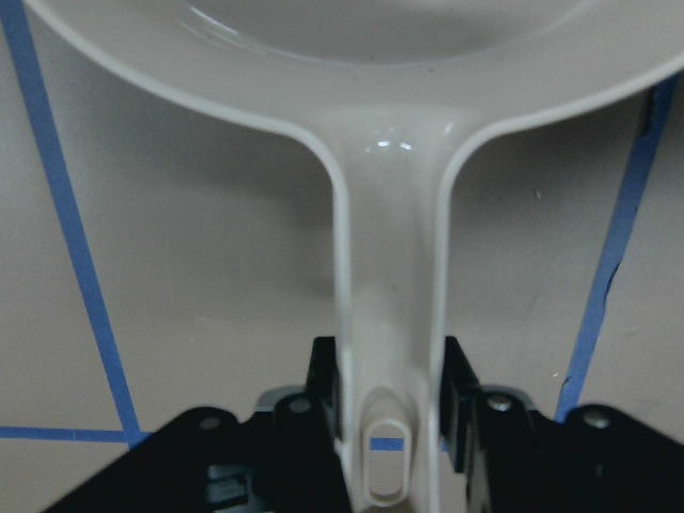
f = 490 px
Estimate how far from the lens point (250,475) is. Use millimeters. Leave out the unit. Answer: 93
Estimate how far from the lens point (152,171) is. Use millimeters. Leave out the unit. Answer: 210
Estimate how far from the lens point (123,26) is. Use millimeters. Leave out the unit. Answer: 145
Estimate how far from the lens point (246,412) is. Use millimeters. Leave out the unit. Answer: 262
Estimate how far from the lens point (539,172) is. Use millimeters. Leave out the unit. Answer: 204
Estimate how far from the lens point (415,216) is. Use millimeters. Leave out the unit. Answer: 161
